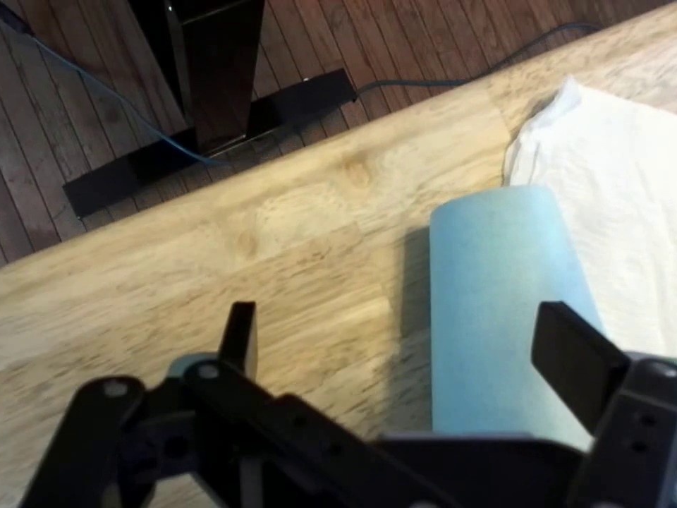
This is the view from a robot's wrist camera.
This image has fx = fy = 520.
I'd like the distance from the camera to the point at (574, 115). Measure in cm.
29.2
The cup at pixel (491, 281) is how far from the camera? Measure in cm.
22.0
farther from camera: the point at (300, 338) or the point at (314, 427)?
point at (300, 338)
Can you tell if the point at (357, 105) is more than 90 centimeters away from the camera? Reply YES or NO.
YES
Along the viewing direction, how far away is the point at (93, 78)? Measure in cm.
108.5
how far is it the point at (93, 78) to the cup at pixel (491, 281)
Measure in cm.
111.9
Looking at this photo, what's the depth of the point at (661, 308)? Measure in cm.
29.6
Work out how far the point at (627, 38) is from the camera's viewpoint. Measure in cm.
30.9
